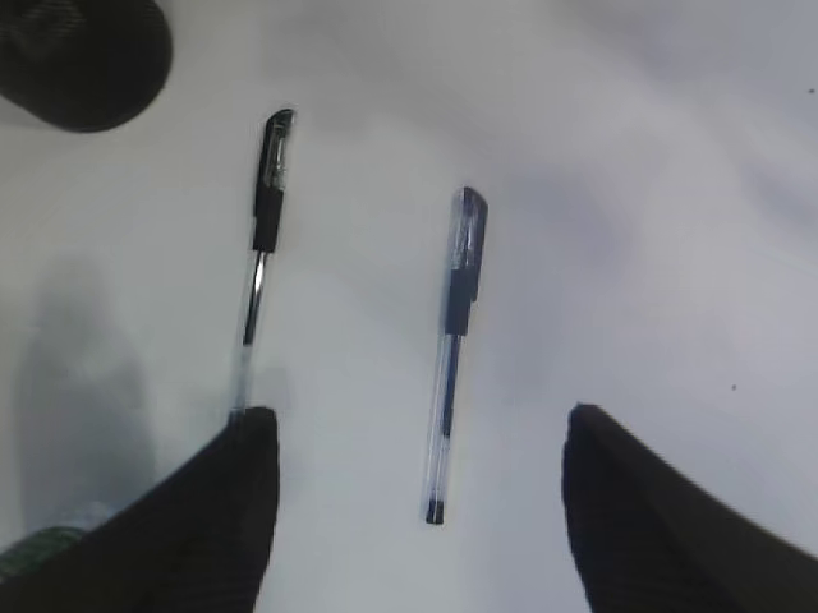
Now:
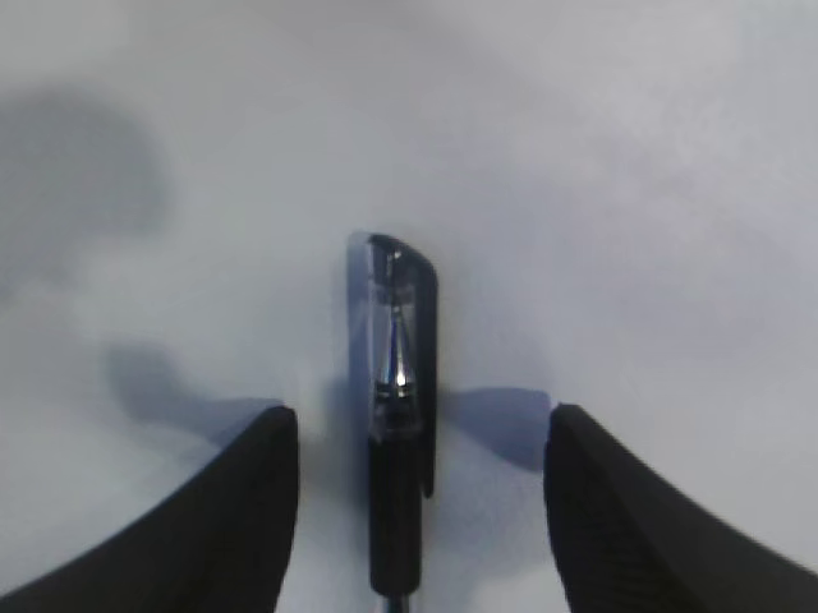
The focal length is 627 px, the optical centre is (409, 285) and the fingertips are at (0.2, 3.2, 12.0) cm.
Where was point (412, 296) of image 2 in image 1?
[476, 214]
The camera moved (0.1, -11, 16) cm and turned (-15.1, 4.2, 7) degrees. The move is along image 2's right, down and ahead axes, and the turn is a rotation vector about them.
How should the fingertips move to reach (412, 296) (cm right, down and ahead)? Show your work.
Match in image 1: (476, 214)
Lens distortion: small
Without the rotation = (476, 214) rotated by (15.1, -4.2, -7) degrees = (412, 33)
Shift in y = 33 − 296 = -263 px
Pixels from centre = 33 − 285 = -252 px
Depth = (focal length × move down − pixels from centre × move ahead) ÷ shift = (627 × (-11) − (-252) × 16) ÷ (-263) = (-6897 − (-4032)) ÷ (-263) = -2865 ÷ (-263) = 10.9 cm
Right of the camera = (x − centre x) × depth ÷ focal length = (412 − 409) × 10.9 ÷ 627 = 0.1 cm
Down from the camera = (y − centre y) × depth ÷ focal length = (296 − 285) × 10.9 ÷ 627 = 0.2 cm
Offset = (right, down, depth) − fingertips = (0.1, 0.2, 10.9) − (0.2, 3.2, 12.0) = (-0.1, -3.0, -1.1) cm
If I closed now, would that point be between the fingertips? no
